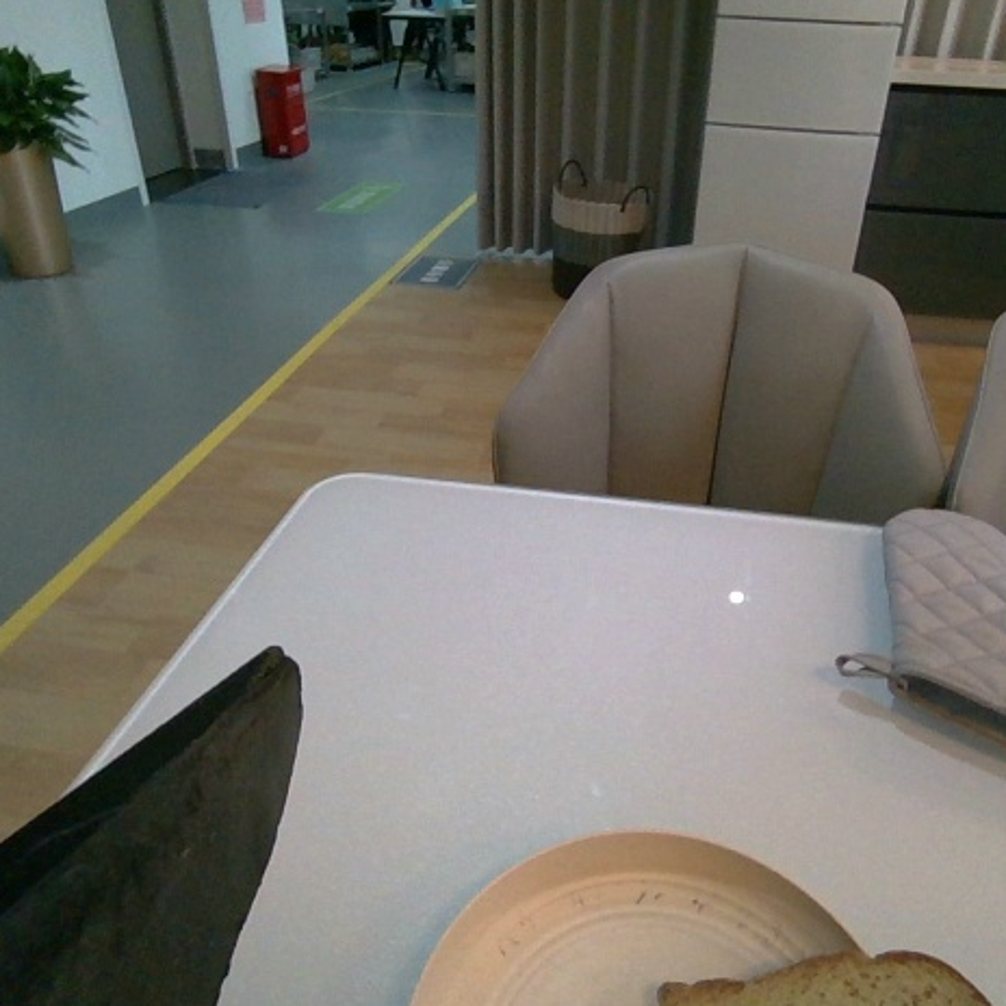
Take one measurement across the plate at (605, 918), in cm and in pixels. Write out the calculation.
Physical size ≈ 18.2 cm
Opposite edges: (456, 921), (835, 921)
Size in the image = 835 - 456 = 379 px
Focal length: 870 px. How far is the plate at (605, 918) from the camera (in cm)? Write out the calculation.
Distance = focal length · physical size / size in the image = 870 · 18.2 / 379 = 41.8 cm
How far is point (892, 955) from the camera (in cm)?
39.6
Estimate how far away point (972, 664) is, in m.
0.576
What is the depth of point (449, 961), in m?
0.396
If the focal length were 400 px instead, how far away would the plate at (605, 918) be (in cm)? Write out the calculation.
Distance = focal length · physical size / size in the image = 400 · 18.2 / 379 = 19.2 cm
